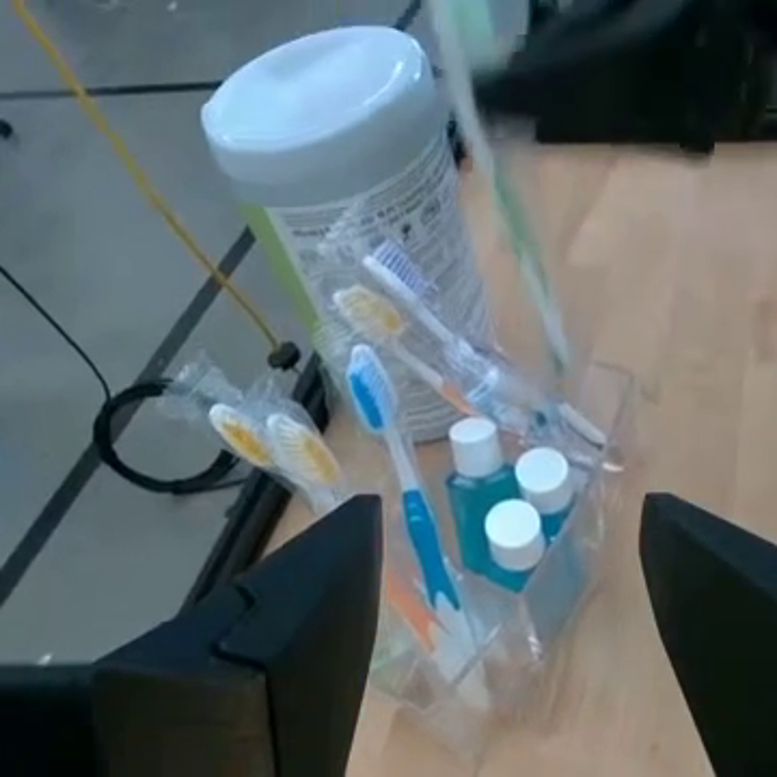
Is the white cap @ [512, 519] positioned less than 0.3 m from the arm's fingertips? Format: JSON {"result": true}
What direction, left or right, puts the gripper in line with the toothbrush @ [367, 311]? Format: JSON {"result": "left"}
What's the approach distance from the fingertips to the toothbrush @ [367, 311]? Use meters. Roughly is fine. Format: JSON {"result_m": 0.19}
